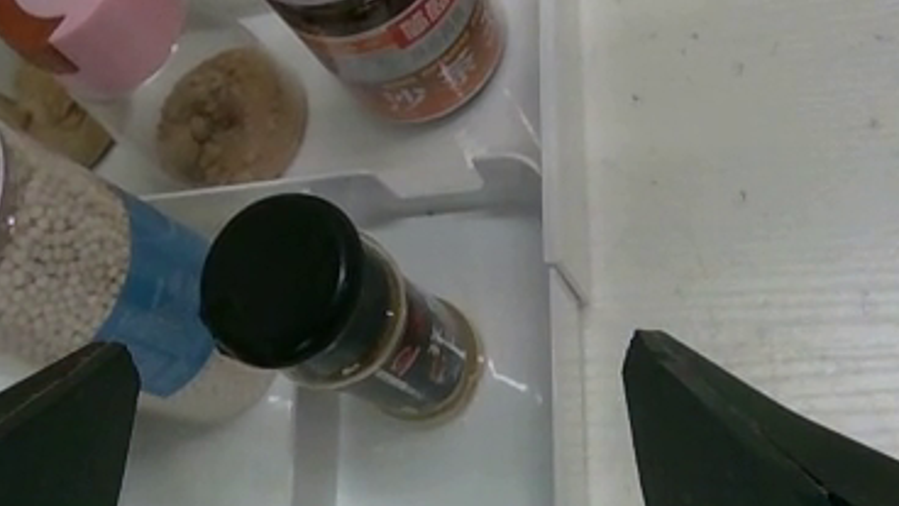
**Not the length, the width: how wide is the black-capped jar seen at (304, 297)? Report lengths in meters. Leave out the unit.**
0.038

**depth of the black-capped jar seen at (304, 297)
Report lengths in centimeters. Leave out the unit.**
21.1

